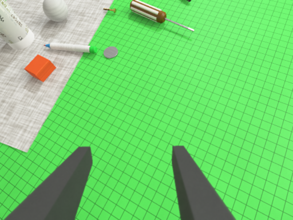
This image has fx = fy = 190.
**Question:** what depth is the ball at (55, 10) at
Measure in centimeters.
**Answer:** 30.9 cm.

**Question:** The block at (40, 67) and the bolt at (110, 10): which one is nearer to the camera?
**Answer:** The block.

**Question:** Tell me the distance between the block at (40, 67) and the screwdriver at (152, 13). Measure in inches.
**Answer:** 7.6 in.

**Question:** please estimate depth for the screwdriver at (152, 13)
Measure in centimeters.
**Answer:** 30.3 cm.

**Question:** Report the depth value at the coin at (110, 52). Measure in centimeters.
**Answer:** 29.8 cm.

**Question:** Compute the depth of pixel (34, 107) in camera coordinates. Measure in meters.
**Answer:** 0.271 m.

